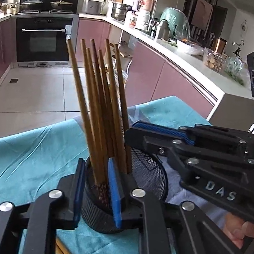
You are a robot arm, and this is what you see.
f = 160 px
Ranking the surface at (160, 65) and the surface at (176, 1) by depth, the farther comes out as the surface at (176, 1).
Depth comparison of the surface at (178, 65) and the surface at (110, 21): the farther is the surface at (110, 21).
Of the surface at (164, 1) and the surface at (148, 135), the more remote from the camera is the surface at (164, 1).
